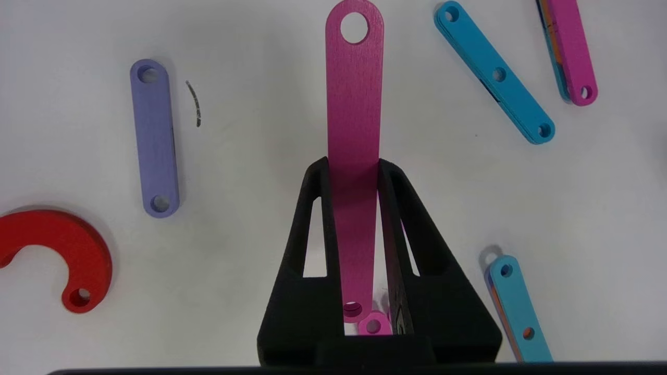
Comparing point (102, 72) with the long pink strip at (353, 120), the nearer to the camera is the long pink strip at (353, 120).
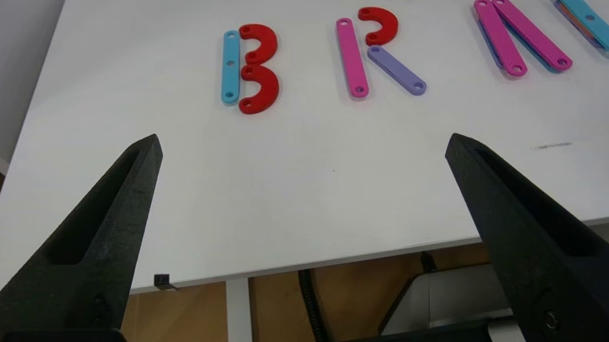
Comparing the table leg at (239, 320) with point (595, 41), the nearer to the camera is point (595, 41).
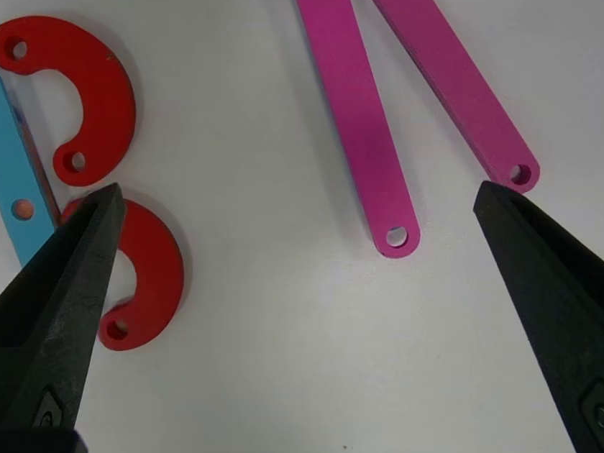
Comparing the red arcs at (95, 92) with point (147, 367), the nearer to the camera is the red arcs at (95, 92).
